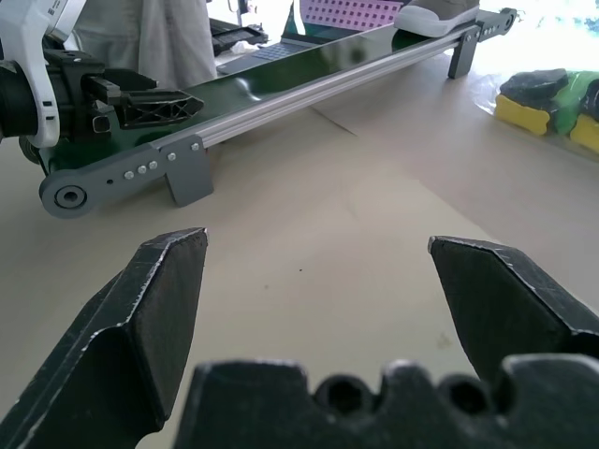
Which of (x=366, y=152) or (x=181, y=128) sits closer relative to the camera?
(x=181, y=128)

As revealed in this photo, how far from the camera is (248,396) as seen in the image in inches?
1.80

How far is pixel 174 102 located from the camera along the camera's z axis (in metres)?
0.300

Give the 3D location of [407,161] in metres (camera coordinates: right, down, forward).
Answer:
(0.121, -0.068, 0.406)

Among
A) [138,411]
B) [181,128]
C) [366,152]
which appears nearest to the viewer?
[138,411]

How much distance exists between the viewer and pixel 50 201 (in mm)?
269

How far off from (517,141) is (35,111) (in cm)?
46.8

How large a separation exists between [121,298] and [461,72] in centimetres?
63.0

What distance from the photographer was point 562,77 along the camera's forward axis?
0.415 metres

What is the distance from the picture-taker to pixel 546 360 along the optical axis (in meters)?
0.051

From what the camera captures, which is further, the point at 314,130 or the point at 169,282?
the point at 314,130

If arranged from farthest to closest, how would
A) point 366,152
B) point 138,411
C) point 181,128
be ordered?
point 366,152 > point 181,128 > point 138,411

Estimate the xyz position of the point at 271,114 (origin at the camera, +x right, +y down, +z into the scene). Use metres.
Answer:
(-0.025, -0.110, 0.374)

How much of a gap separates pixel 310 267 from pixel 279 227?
5.6 cm

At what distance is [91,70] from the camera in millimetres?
269

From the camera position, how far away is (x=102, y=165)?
28.5cm

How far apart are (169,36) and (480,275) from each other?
71.7cm

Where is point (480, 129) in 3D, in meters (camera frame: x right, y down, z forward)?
(0.224, -0.115, 0.451)

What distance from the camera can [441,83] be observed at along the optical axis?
55.6 centimetres

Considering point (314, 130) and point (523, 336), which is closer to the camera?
point (523, 336)

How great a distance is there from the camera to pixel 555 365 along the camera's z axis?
0.051 metres

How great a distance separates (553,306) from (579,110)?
45.3 cm

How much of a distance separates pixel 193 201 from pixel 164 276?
0.298 meters
